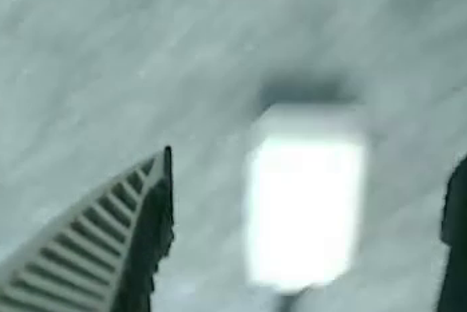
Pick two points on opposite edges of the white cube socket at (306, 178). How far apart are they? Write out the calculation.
Actual span: about 5.8 cm
Edges: (299, 289), (312, 105)
Apparent span = sqrt((312 - 299)^2 + (289 - 105)^2) = 184 px
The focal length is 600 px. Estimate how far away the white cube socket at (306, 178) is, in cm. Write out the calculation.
Depth = focal length * actual span / apparent span = 600 * 5.8 / 184 = 18.9 cm
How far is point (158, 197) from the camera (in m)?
0.11
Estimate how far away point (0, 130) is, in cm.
19.9
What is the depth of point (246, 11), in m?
0.18
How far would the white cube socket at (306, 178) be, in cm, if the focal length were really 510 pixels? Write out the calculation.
Depth = focal length * actual span / apparent span = 510 * 5.8 / 184 = 16.1 cm
